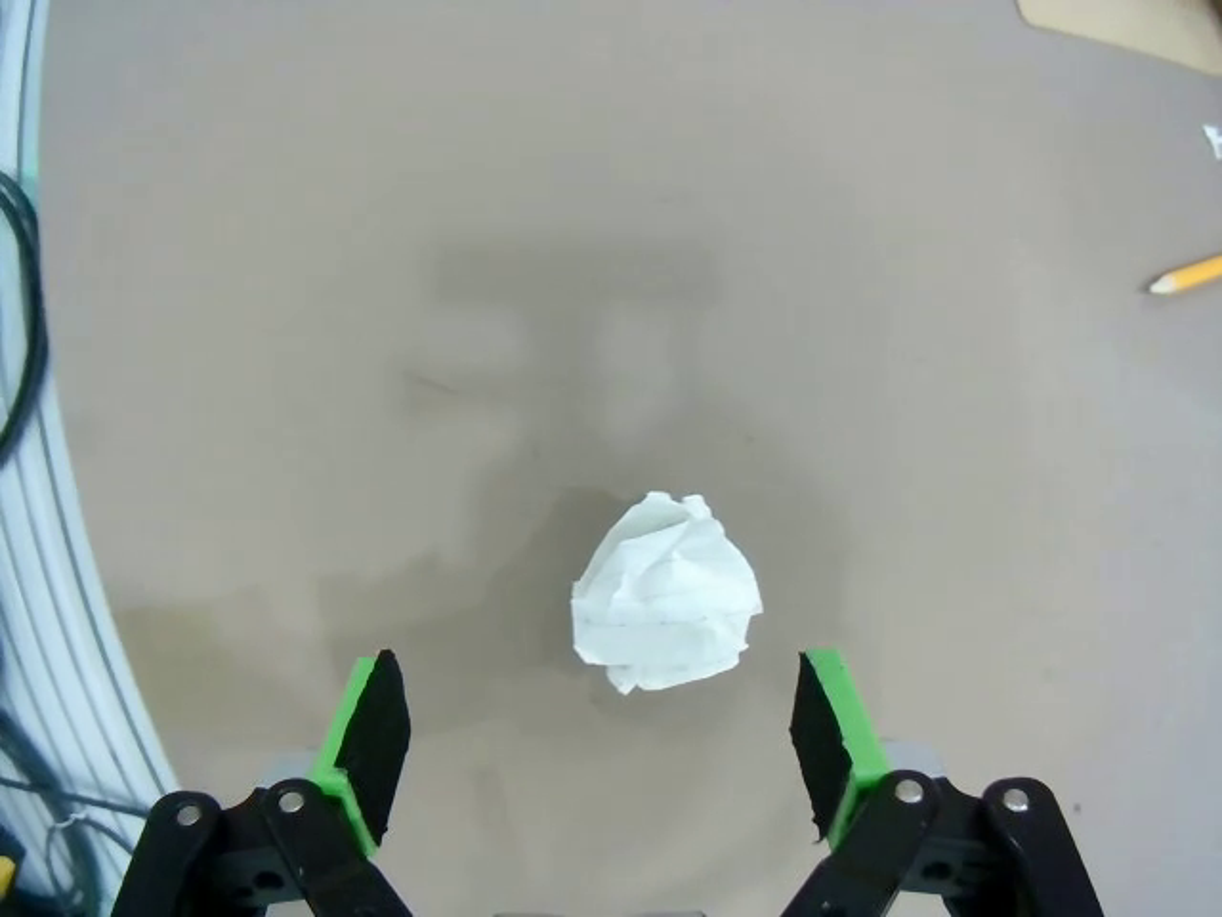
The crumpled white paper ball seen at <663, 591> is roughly 0.046 metres across.
